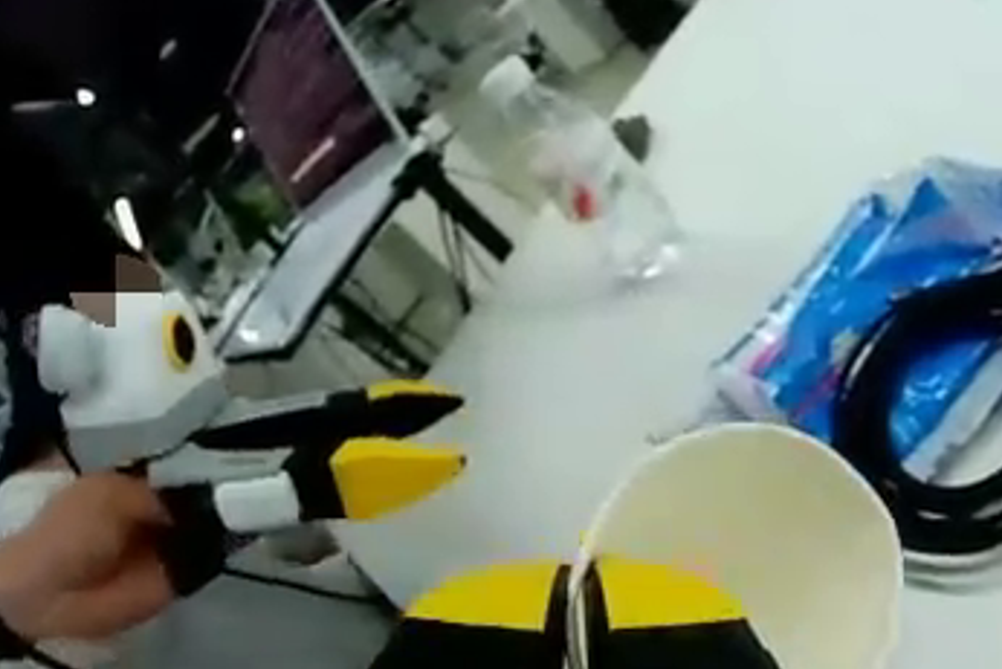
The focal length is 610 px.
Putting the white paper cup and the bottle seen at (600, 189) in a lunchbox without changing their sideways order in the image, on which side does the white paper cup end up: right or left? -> Right
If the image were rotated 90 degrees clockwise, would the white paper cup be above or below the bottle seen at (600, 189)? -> Below
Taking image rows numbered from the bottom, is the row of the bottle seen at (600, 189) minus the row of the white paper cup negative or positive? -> Positive
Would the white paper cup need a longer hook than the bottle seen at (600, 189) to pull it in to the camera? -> No
